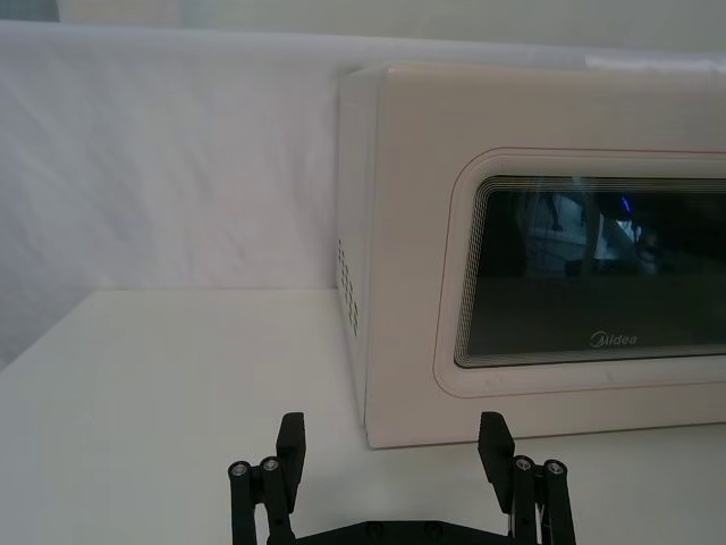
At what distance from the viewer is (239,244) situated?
0.540 metres

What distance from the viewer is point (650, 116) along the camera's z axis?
9.17 inches

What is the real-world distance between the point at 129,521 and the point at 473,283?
0.778 ft

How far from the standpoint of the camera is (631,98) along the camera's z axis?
22.7 centimetres

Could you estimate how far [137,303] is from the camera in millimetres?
508

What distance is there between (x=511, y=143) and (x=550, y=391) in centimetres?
17.0

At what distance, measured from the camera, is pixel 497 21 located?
0.587 metres

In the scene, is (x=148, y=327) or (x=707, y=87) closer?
(x=707, y=87)

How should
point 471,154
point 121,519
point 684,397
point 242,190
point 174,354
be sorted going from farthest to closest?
1. point 242,190
2. point 174,354
3. point 684,397
4. point 121,519
5. point 471,154

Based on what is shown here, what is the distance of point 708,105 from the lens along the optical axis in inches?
9.23

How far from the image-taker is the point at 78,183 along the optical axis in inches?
19.16

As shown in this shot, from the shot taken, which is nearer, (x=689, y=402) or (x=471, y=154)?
(x=471, y=154)

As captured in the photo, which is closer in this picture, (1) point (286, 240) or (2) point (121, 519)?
(2) point (121, 519)

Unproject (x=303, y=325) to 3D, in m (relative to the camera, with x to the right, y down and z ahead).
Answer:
(-0.067, 0.055, 0.477)

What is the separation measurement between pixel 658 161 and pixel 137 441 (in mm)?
371

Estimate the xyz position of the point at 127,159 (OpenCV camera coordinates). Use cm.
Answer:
(-26.0, -12.3, 48.4)

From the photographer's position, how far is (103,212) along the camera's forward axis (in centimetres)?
50.4

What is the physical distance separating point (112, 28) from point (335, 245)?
31.6 cm

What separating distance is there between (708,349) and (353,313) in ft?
0.843

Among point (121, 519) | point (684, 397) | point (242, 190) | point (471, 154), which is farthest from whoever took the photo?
point (242, 190)

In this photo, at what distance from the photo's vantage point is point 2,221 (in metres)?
0.492

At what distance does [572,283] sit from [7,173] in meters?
0.556

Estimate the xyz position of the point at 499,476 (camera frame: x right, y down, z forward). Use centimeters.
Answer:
(4.6, 7.1, 15.6)
